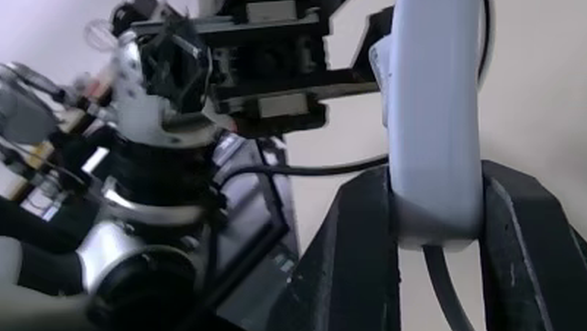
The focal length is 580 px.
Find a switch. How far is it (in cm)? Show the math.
Pixel: (434, 72)
Opposite edges: (388, 80), (476, 82)
Size in pixels = √((476 - 388)² + (82 - 80)²) = 88 px
Actual size ≈ 1.4 cm
Depth = focal length × actual size / size in pixels = 580 × 1.4 / 88 = 9.2 cm
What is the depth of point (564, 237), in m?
0.070
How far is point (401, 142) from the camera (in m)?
0.087
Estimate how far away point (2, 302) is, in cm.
34.3
